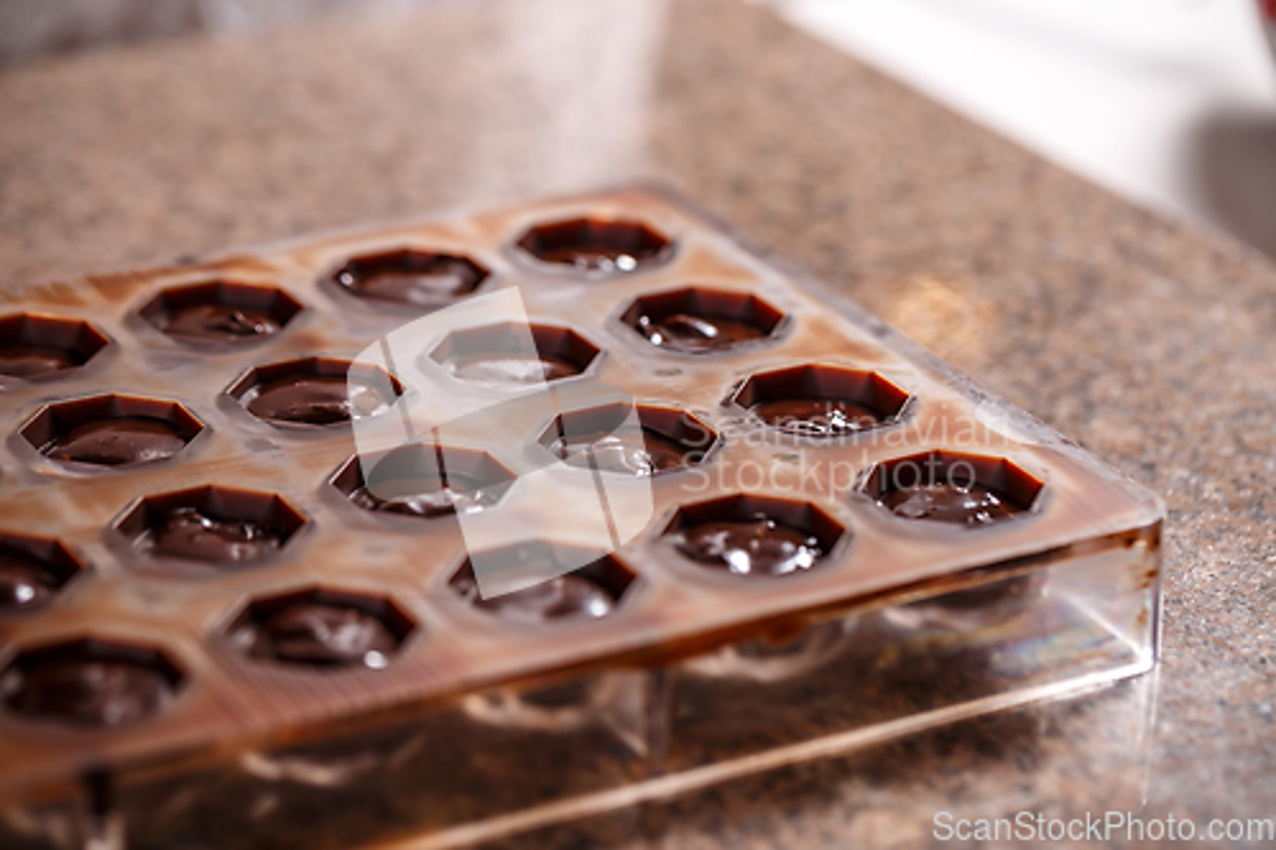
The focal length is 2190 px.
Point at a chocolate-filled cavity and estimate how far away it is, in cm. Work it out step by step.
Pixel: (820, 399)
Endpoints: (728, 396), (907, 402)
Apparent span = √((907 − 728)² + (402 − 396)²) = 179 px
Physical span ≈ 2.9 cm
Distance from the camera = focal length × physical span / apparent span = 2190 × 2.9 / 179 = 35.5 cm
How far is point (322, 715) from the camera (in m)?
0.272
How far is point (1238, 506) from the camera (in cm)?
36.6
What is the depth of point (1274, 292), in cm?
45.4
